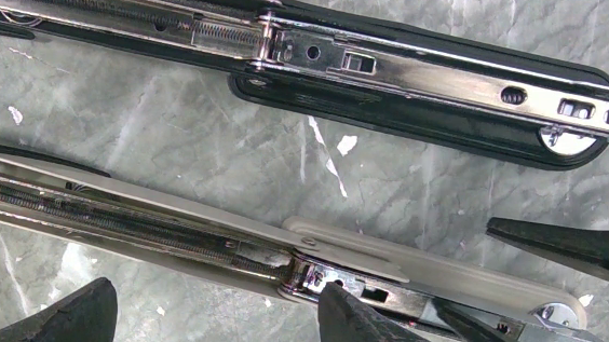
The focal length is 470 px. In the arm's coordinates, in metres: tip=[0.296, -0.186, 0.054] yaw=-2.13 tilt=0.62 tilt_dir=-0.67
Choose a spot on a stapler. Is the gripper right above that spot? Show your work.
Stapler: at (136, 214)
Where the gripper would land: (213, 260)
Gap right in the picture ≈ -0.029 m
Gap up in the picture ≈ 0.017 m
Picture right, in the arm's axes = (cos(yaw), sin(yaw)) = (cos(-2.13), sin(-2.13)) = (-0.531, -0.848)
Picture up, in the arm's axes = (-sin(yaw), cos(yaw)) = (0.848, -0.531)
Move = gap right * picture right + gap up * picture up = -0.029 * (-0.531, -0.848) + 0.017 * (0.848, -0.531) = (0.030, 0.016) m
Target = tip + move = (0.296, -0.186) + (0.030, 0.016) = (0.326, -0.170) m
Length of the move = sqrt(0.030^2 + 0.016^2) = 0.034 m
Lined up (within 0.02 m)? 0.034 >= 0.02, so no
